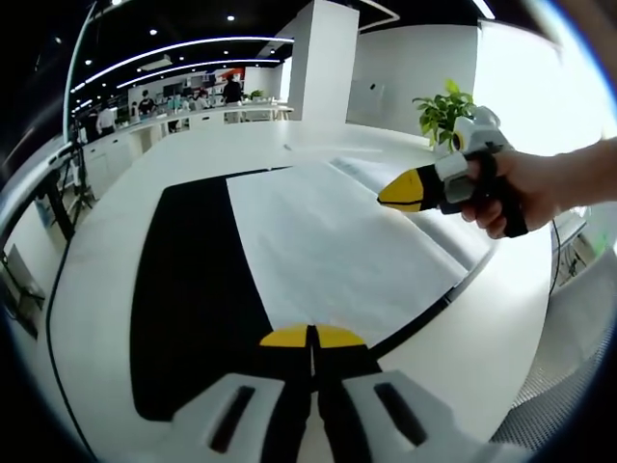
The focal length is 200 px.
Can you tell if the blank page at pixel x=328, y=241 is more than 43 cm away from the camera? (yes/no)
Answer: no
Can you tell if point x=237, y=234 is more than 40 cm away from the camera? (yes/no)
Answer: no
Can you tell if point x=461, y=254 is more than 8 cm away from the camera? (yes/no)
Answer: yes
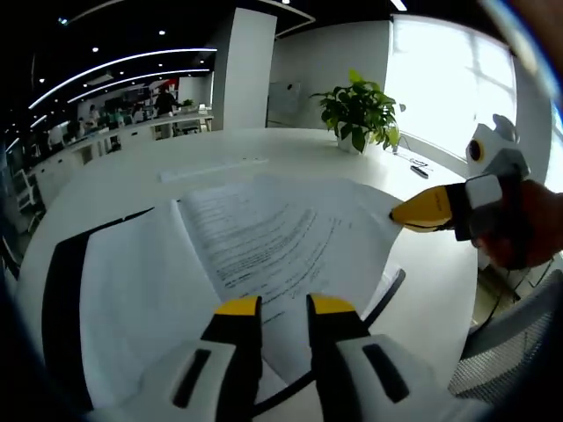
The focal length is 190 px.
Can you tell if point x=345, y=163 is more than 100 cm away from the camera? (yes/no)
Answer: no
Can you tell if the potted plant at pixel x=360, y=109 is more than 80 cm away from the camera? (yes/no)
Answer: no
Can you tell if the lifted page at pixel x=281, y=238 is more than 10 cm away from the camera? (yes/no)
Answer: yes
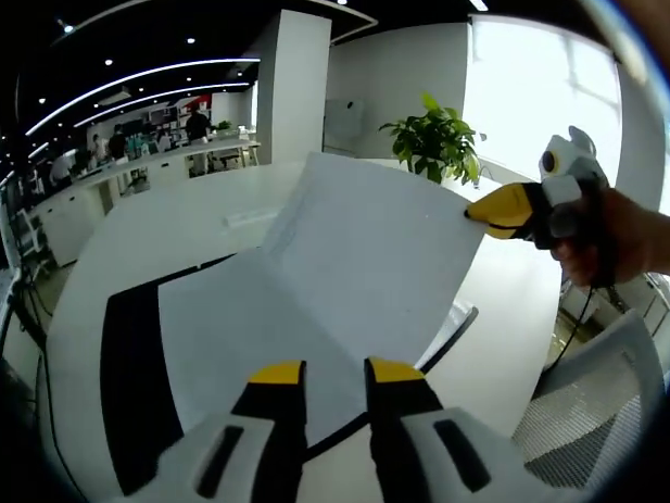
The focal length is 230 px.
Can you tell if the potted plant at pixel x=435, y=147 is more than 30 cm away from the camera? (yes/no)
Answer: yes
Can you tell if point x=529, y=222 is more than 4.9 cm away from the camera? (yes/no)
Answer: yes
Can you tell if point x=467, y=79 is more than 380 cm away from the camera? (yes/no)
Answer: no
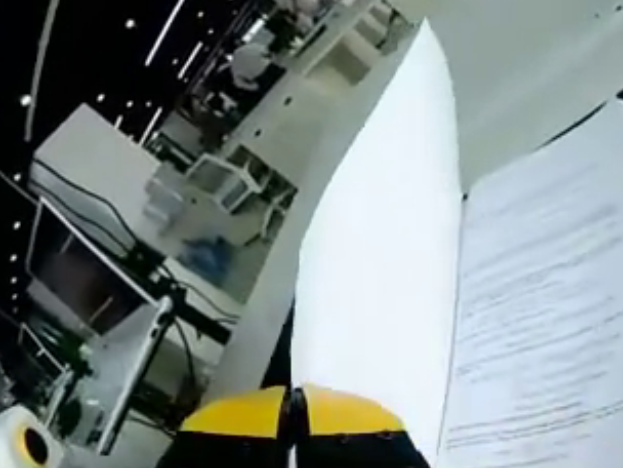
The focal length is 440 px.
Can you tell if point x=82, y=105 is more than 200 cm away from the camera? (yes/no)
Answer: yes
Can you tell if point x=501, y=317 is more than 10 cm away from the camera? (yes/no)
Answer: yes
Can you tell if point x=52, y=290 is more than 53 cm away from the camera? (yes/no)
Answer: yes
